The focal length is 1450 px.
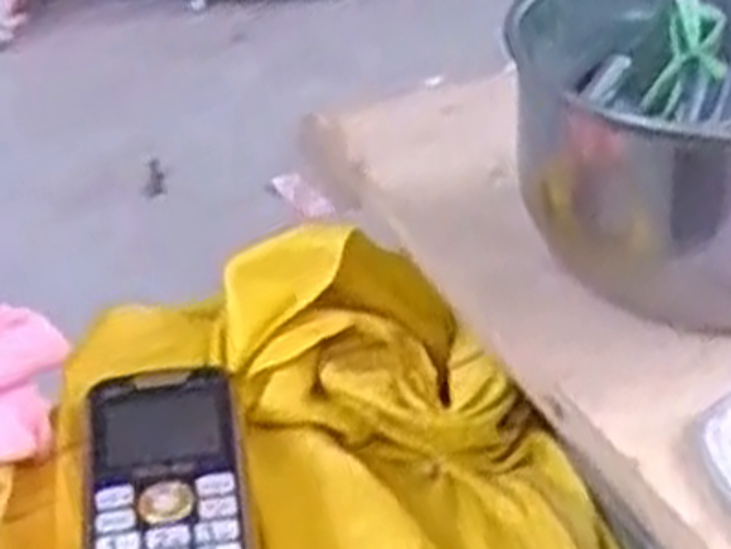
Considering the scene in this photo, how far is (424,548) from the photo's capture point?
1.753 ft

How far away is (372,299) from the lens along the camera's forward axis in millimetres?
613

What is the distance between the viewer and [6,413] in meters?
0.56

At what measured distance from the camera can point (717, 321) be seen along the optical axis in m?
0.52

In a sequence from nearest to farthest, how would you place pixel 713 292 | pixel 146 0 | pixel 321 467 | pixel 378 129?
pixel 713 292 < pixel 321 467 < pixel 378 129 < pixel 146 0

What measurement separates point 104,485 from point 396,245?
18.3cm

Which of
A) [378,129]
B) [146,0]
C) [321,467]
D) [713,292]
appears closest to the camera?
[713,292]

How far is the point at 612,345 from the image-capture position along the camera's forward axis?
1.739ft

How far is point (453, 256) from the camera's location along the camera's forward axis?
62.4 centimetres

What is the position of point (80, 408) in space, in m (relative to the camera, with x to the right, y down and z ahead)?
(-0.116, 0.054, 0.594)

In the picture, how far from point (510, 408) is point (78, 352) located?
0.18 meters

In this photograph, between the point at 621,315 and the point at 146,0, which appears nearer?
the point at 621,315

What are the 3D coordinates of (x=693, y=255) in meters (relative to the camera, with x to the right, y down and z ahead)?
(0.119, -0.007, 0.523)

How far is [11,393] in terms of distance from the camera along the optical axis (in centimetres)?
56.3

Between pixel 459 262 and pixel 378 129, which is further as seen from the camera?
pixel 378 129

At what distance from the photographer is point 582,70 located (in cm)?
61.1

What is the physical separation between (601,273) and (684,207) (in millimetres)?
44

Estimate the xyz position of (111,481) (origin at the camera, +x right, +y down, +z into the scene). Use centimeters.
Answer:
(-9.3, 7.6, 53.3)

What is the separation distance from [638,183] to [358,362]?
0.451 feet

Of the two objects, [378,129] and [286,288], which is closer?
[286,288]

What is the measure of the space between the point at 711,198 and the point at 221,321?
0.22 meters

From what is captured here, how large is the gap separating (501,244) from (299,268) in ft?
0.28

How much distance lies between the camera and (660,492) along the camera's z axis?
455mm
